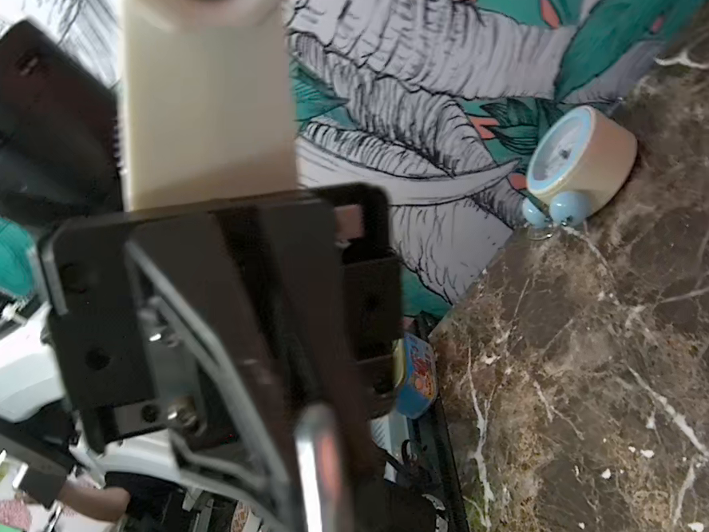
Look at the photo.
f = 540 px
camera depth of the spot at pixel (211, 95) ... 14 centimetres
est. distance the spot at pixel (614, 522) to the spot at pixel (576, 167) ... 28 centimetres
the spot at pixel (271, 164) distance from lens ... 15 centimetres
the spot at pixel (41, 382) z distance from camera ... 33 centimetres
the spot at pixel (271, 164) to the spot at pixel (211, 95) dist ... 2 centimetres
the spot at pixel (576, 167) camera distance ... 49 centimetres
